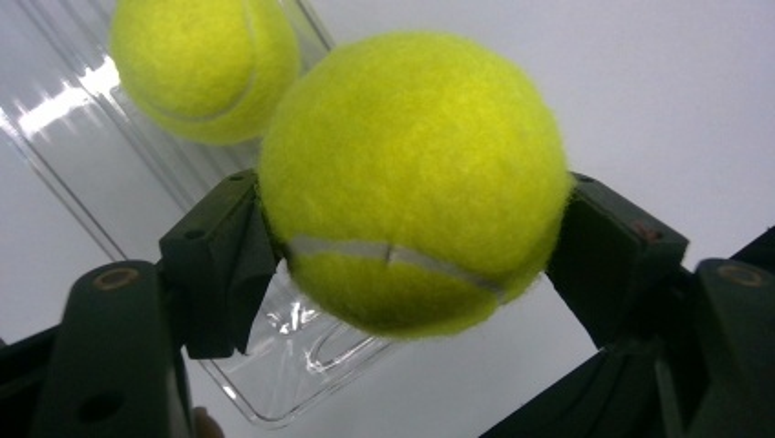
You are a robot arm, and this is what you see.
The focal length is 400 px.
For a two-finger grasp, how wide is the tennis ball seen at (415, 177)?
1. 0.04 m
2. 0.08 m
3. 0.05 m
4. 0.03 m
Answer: 3
